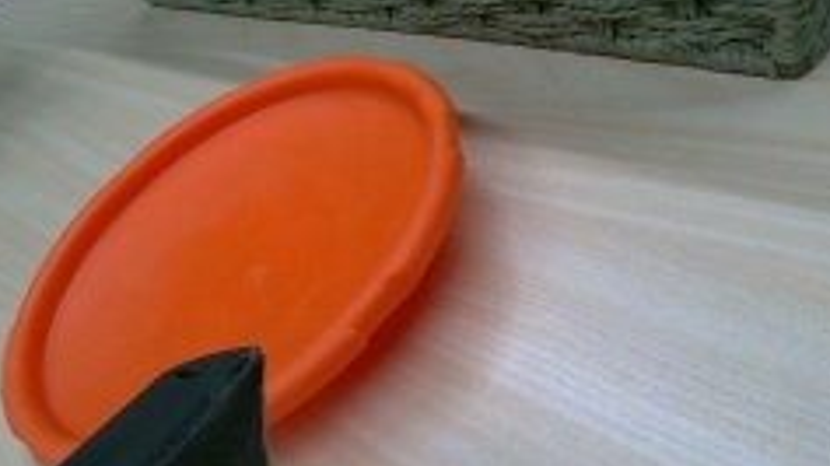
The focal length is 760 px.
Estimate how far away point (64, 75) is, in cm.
41.7
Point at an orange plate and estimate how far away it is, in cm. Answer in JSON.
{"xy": [257, 240], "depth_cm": 23.6}
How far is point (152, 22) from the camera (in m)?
0.413
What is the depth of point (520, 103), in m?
0.241
